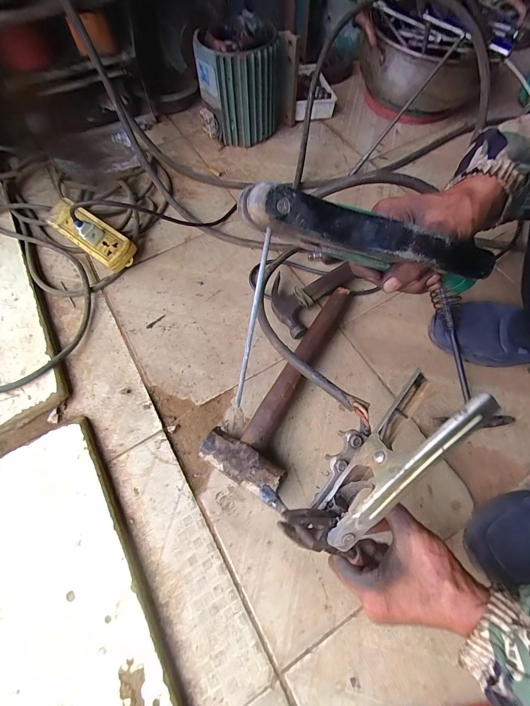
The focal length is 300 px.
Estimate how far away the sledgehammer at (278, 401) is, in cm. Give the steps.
Edges: (351, 294), (203, 460)
Actual size across the view ≈ 31.1 cm
Apparent size = √((351 - 203)² + (460 - 294)²) = 222 px
Distance = focal length · actual size / apparent size = 300 · 31.1 / 222 = 42.0 cm
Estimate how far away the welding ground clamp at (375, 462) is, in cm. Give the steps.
Edges: (325, 552), (484, 394)
Actual size across the view ≈ 19.1 cm
Apparent size = √((484 - 325)² + (552 - 394)²) = 224 px
Distance = focal length · actual size / apparent size = 300 · 19.1 / 224 = 25.6 cm
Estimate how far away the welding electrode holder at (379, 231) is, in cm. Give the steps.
Edges: (240, 199), (490, 275)
Actual size across the view ≈ 19.5 cm
Apparent size = √((490 - 240)² + (275 - 199)²) = 261 px
Distance = focal length · actual size / apparent size = 300 · 19.5 / 261 = 22.4 cm
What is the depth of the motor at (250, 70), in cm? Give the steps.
Edges: (244, 9), (244, 148)
Actual size across the view ≈ 29.5 cm
Apparent size = 148 - 9 = 139 px
Distance = focal length · actual size / apparent size = 300 · 29.5 / 139 = 63.7 cm
